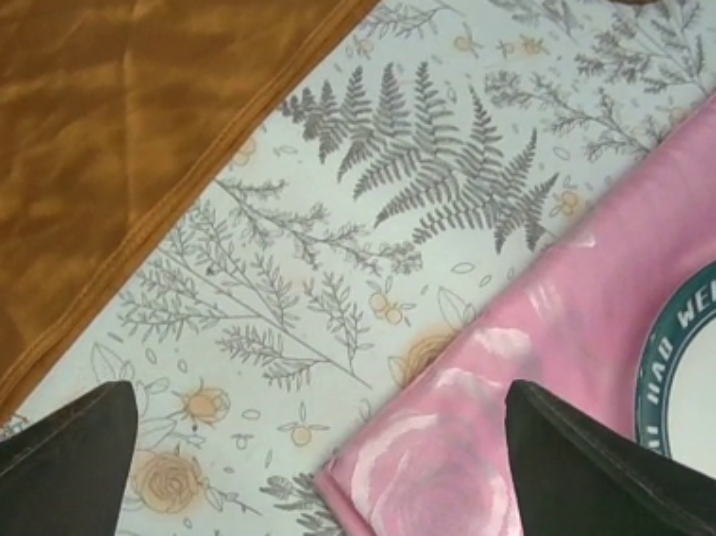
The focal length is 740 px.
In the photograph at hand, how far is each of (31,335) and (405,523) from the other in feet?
0.624

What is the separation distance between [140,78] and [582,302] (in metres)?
0.252

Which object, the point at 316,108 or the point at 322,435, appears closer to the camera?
the point at 322,435

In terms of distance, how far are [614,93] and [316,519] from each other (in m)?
0.293

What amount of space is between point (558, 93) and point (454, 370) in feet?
0.591

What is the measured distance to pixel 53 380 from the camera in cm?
33.2

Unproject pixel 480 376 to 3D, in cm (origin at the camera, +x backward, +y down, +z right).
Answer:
(-35.9, 5.3, 5.9)

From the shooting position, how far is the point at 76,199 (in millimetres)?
354

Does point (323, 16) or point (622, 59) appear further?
point (622, 59)

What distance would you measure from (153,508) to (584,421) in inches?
10.12

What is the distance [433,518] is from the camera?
0.336m

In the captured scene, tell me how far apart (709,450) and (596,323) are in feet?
0.285

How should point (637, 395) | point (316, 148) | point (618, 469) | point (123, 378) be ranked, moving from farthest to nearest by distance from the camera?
point (316, 148) > point (637, 395) > point (123, 378) > point (618, 469)

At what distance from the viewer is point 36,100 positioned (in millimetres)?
364

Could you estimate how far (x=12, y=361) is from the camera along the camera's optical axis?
0.322 m

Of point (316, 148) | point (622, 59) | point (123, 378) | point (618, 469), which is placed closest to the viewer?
point (618, 469)

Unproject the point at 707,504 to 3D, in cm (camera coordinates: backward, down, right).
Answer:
(-8.6, 2.7, 4.0)

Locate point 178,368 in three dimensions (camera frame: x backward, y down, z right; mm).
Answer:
(-345, 48, -85)

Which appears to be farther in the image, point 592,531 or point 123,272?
point 123,272

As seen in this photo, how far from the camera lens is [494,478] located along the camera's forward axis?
1.150 ft

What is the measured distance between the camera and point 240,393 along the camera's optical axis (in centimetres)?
34.9

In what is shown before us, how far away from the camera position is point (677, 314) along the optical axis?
1.260 ft

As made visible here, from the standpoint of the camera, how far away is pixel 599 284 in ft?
1.257
